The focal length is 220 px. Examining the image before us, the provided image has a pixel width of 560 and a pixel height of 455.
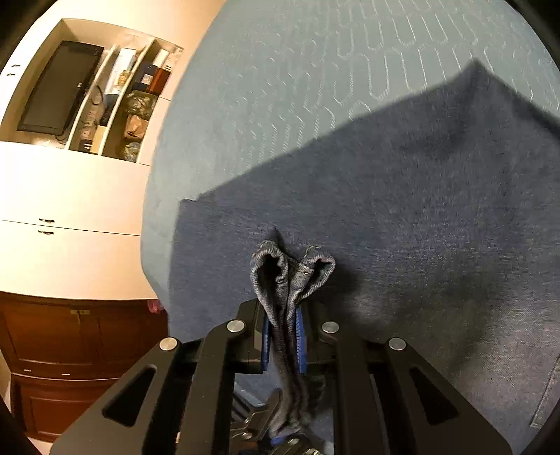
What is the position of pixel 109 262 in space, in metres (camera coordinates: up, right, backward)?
(-0.199, -1.129, -1.067)

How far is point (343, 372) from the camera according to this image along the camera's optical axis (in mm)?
53

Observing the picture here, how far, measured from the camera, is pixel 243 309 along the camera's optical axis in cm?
9.6

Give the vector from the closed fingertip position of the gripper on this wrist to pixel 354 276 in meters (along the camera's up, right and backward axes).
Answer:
(0.006, 0.049, -0.011)

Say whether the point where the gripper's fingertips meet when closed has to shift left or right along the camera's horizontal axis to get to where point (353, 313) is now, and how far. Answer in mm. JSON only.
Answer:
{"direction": "right", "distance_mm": 50}

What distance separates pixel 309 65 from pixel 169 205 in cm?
35.9

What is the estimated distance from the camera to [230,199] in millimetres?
243

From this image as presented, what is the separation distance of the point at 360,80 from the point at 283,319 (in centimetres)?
19.5

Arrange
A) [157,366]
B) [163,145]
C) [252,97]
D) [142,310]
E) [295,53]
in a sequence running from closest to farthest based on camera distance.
[157,366], [295,53], [252,97], [163,145], [142,310]

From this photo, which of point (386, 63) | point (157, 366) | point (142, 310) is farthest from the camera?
point (142, 310)

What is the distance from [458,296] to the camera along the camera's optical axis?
0.297 feet

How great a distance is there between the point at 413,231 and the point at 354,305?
64mm

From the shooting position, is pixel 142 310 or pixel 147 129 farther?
pixel 142 310

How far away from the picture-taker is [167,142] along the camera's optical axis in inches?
19.50

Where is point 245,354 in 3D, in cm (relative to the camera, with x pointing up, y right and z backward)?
(-4.5, -1.3, -6.9)

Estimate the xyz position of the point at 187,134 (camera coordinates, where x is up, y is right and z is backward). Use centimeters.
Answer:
(20.5, -19.7, -38.7)

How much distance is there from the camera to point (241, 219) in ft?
0.731

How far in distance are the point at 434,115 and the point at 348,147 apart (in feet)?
0.241

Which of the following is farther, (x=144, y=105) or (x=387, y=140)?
(x=144, y=105)

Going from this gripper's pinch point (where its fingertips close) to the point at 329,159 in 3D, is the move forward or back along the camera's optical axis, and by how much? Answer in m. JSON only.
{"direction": "forward", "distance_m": 0.033}

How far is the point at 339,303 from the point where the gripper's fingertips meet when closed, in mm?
47

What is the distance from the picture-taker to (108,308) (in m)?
1.135

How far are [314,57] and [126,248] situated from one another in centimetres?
147.7

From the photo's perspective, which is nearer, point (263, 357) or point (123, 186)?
point (263, 357)

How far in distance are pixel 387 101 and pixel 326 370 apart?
0.585 feet

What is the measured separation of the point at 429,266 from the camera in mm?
106

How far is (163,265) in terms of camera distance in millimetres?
400
